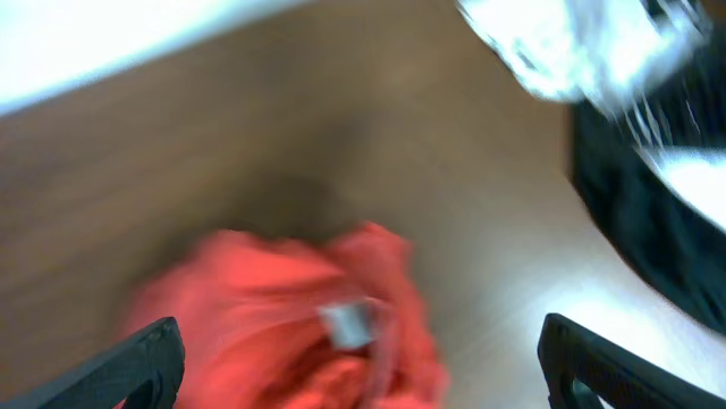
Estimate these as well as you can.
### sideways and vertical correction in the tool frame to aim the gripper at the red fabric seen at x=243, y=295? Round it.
Left: 9 cm / down: 10 cm

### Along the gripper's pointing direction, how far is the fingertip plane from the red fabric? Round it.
14 cm

